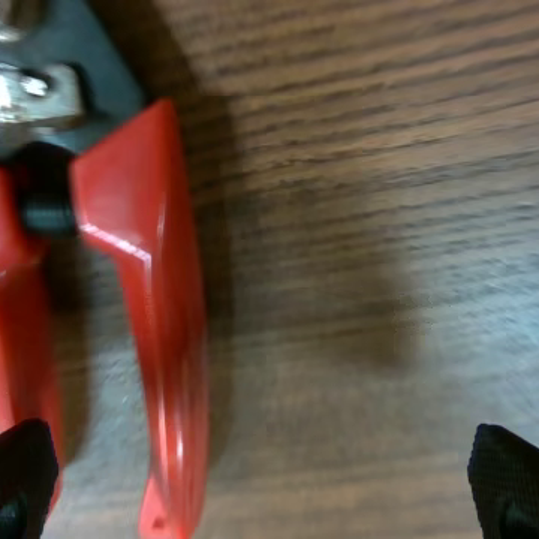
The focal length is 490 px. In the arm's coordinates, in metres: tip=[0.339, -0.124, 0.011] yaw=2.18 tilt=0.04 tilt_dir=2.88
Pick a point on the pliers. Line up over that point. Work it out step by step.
Pliers: pixel (35, 90)
Spot straight below the gripper: (259, 380)
Gap right in the picture ≈ -0.036 m
Gap up in the picture ≈ 0.065 m
Picture right, in the arm's axes = (cos(yaw), sin(yaw)) = (cos(2.18), sin(2.18)) = (-0.572, 0.820)
Picture up, in the arm's axes = (-sin(yaw), cos(yaw)) = (-0.820, -0.572)
Move = gap right × picture right + gap up × picture up = -0.036 × (-0.572, 0.820) + 0.065 × (-0.820, -0.572) = (-0.033, -0.067) m
Target = tip + move = (0.339, -0.124) + (-0.033, -0.067) = (0.306, -0.191) m
Length of the move = √((-0.033)² + (-0.067)²) = 0.075 m
Lined up to begin with (within 0.02 m)? 0.075 ≥ 0.02, so no
